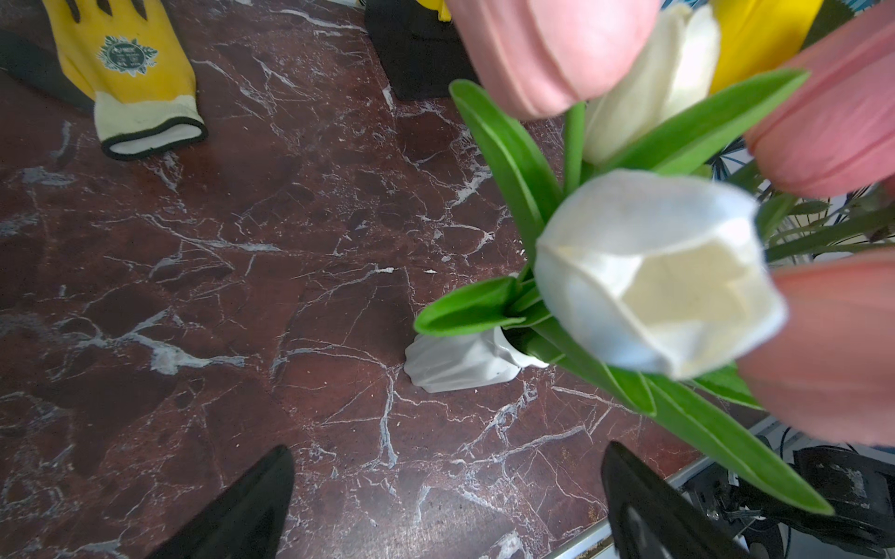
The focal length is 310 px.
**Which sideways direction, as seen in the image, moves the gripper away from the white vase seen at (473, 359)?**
left

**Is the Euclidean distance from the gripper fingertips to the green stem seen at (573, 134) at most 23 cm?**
Yes.

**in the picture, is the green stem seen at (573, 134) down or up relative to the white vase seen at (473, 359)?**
up

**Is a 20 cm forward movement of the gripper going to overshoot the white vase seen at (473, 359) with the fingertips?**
Yes.

